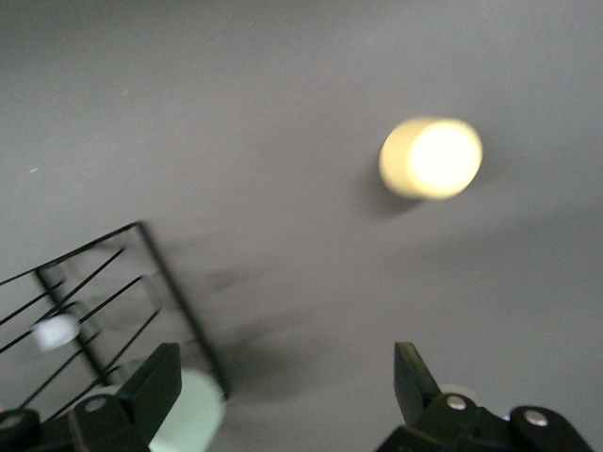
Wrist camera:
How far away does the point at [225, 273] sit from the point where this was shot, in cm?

39.8 cm

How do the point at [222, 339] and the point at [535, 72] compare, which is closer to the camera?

the point at [535, 72]

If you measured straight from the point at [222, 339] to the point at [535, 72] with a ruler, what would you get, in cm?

42.6 cm

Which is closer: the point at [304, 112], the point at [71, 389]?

the point at [304, 112]

